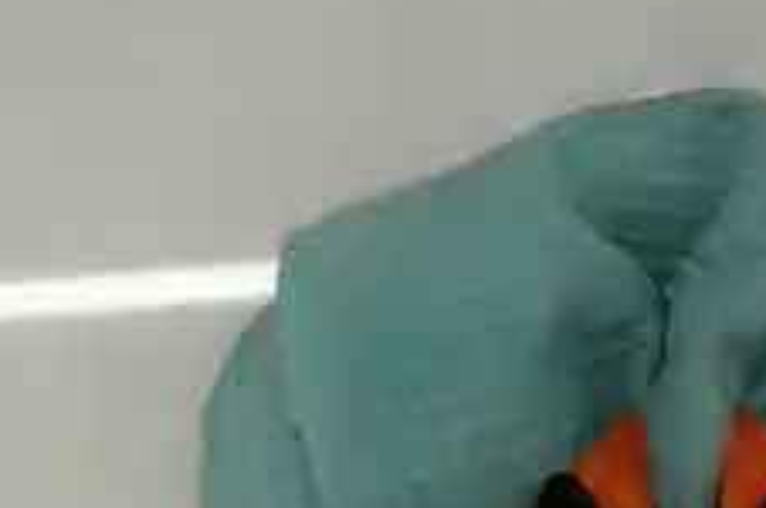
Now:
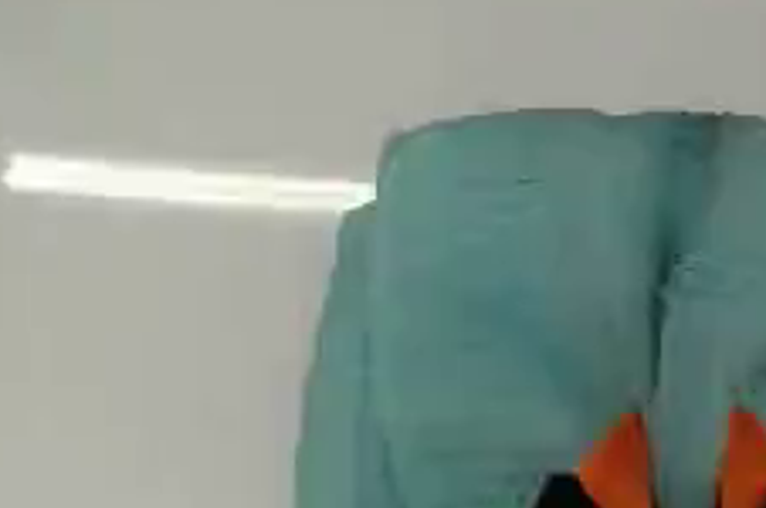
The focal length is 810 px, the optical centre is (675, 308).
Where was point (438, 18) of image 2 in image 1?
out of view
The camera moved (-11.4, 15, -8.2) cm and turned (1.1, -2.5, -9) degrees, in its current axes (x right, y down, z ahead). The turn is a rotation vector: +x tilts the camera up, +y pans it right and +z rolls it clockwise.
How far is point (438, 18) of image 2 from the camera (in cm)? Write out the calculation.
Match in image 1: out of view, so can't triangulate
Estimated depth ~ 28.6 cm
